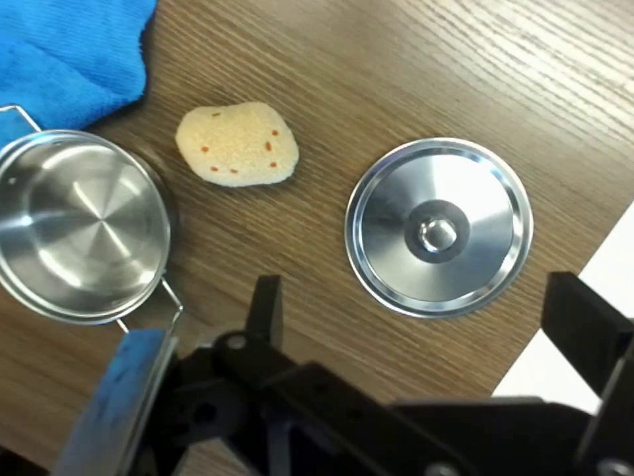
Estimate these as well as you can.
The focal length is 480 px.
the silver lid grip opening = 4 inches
